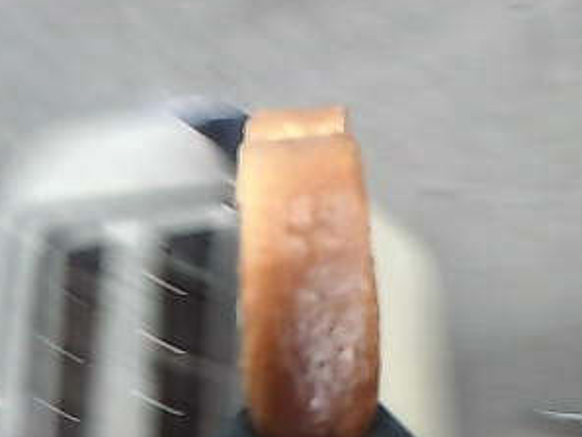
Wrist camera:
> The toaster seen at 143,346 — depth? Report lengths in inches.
14.5 in
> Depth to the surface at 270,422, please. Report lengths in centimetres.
10.5 cm
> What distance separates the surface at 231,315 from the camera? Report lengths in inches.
13.8 in
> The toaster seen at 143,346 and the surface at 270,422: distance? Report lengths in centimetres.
27.0 cm
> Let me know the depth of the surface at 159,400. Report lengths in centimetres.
36.1 cm
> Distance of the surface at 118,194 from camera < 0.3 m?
No
